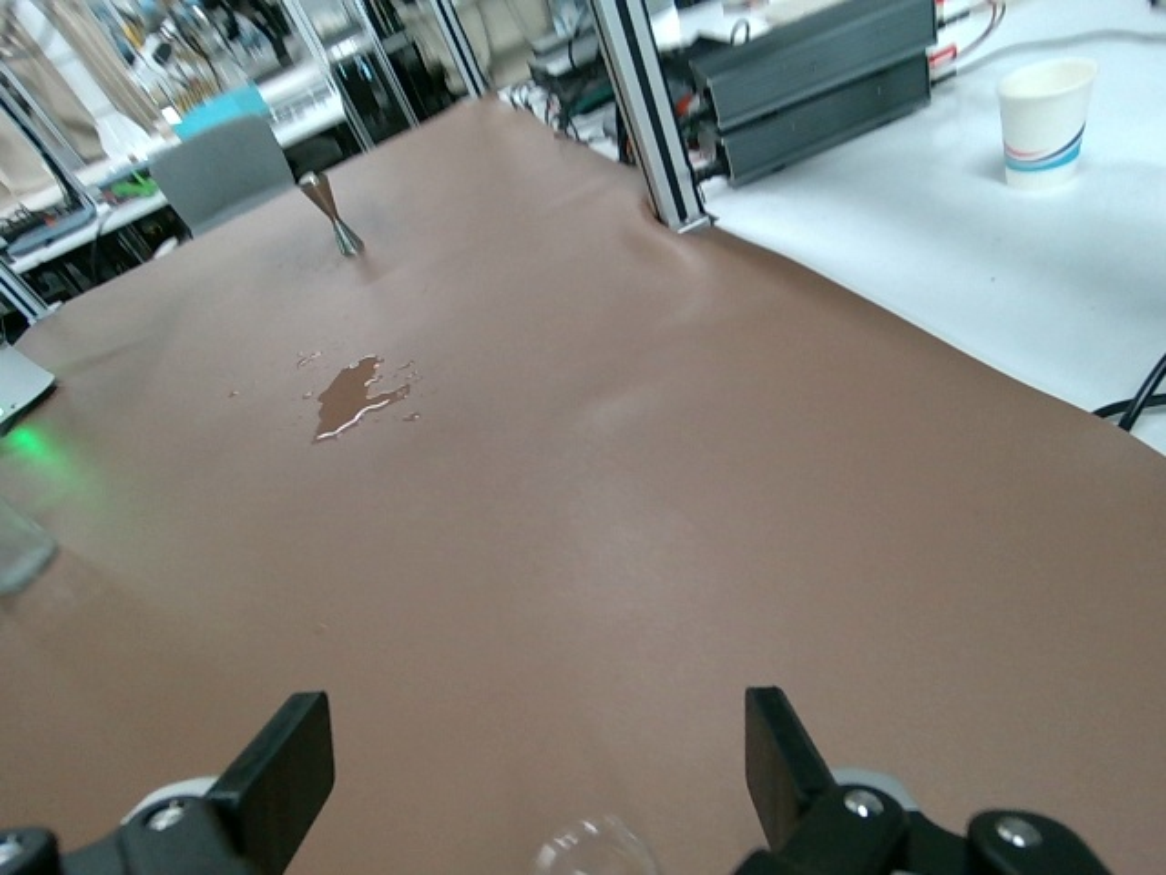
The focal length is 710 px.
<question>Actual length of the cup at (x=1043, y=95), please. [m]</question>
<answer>0.097 m</answer>
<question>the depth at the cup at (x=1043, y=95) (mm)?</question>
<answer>548 mm</answer>
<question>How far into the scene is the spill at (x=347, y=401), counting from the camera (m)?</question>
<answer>0.745 m</answer>
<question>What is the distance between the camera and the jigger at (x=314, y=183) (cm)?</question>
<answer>115.0 cm</answer>
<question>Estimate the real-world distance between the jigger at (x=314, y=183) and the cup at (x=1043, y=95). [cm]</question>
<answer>101.7 cm</answer>
